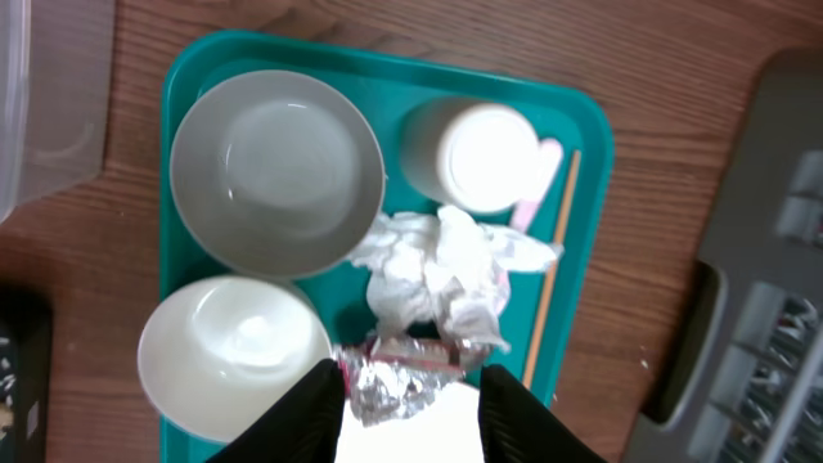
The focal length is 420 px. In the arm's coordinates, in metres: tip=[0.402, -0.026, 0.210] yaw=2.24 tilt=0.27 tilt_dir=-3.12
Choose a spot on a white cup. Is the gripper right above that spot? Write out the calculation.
White cup: pixel (470, 139)
Where the gripper would land: (365, 219)
Offset right in the picture ≈ 0.051 m
Offset up in the picture ≈ 0.050 m
Picture right, in the arm's axes = (cos(yaw), sin(yaw)) = (cos(2.24), sin(2.24)) = (-0.620, 0.784)
Picture up, in the arm's axes = (-sin(yaw), cos(yaw)) = (-0.784, -0.620)
Move = offset right × picture right + offset up × picture up = 0.051 × (-0.620, 0.784) + 0.050 × (-0.784, -0.620) = (-0.071, 0.009) m
New position = tip + move = (0.402, -0.026) + (-0.071, 0.009) = (0.331, -0.017) m
Length of the move = √((-0.071)² + 0.009²) = 0.072 m
Lined up (within 0.02 m)? 0.072 ≥ 0.02, so no
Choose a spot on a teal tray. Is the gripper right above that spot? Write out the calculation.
Teal tray: pixel (387, 84)
Where the gripper would land: (365, 219)
Offset right in the picture ≈ 0.018 m
Offset up in the picture ≈ 0.084 m
Picture right, in the arm's axes = (cos(yaw), sin(yaw)) = (cos(2.24), sin(2.24)) = (-0.620, 0.784)
Picture up, in the arm's axes = (-sin(yaw), cos(yaw)) = (-0.784, -0.620)
Move = offset right × picture right + offset up × picture up = 0.018 × (-0.620, 0.784) + 0.084 × (-0.784, -0.620) = (-0.077, -0.038) m
New position = tip + move = (0.402, -0.026) + (-0.077, -0.038) = (0.325, -0.064) m
Length of the move = √((-0.077)² + (-0.038)²) = 0.086 m
Lined up (within 0.02 m)? 0.086 ≥ 0.02, so no
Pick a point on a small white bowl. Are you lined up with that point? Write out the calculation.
Small white bowl: pixel (235, 338)
Where the gripper would land: (365, 219)
Offset right in the picture ≈ -0.094 m
Offset up in the picture ≈ -0.096 m
Picture right, in the arm's axes = (cos(yaw), sin(yaw)) = (cos(2.24), sin(2.24)) = (-0.620, 0.784)
Picture up, in the arm's axes = (-sin(yaw), cos(yaw)) = (-0.784, -0.620)
Move = offset right × picture right + offset up × picture up = -0.094 × (-0.620, 0.784) + (-0.096) × (-0.784, -0.620) = (0.134, -0.014) m
New position = tip + move = (0.402, -0.026) + (0.134, -0.014) = (0.536, -0.040) m
Length of the move = √(0.134² + (-0.014)²) = 0.135 m
Lined up (within 0.02 m)? 0.135 ≥ 0.02, so no
